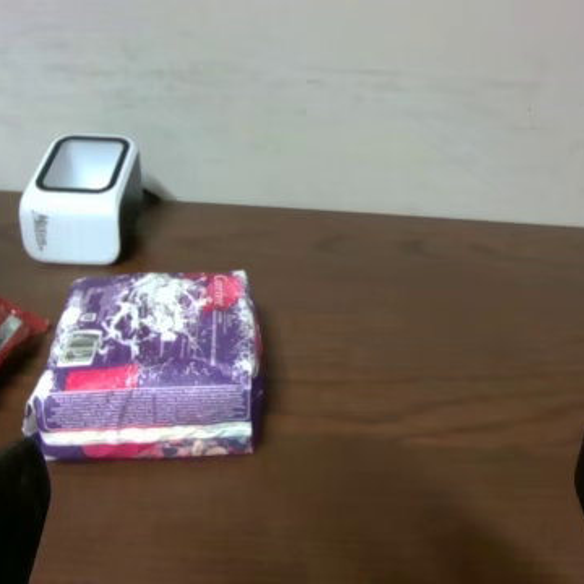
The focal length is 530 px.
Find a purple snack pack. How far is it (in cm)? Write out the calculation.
Location: (150, 386)
Endpoints: (46, 366), (259, 363)
Span in pixels = √((259 - 46)² + (366 - 363)²) = 213 px
True span ≈ 11.1 cm
Distance from the camera = focal length × true span / span in pixels = 530 × 11.1 / 213 = 27.6 cm
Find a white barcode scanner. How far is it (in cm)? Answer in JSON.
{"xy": [81, 197], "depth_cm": 45.5}
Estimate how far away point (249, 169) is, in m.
0.591
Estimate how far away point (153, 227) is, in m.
0.549
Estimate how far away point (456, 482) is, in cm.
29.2
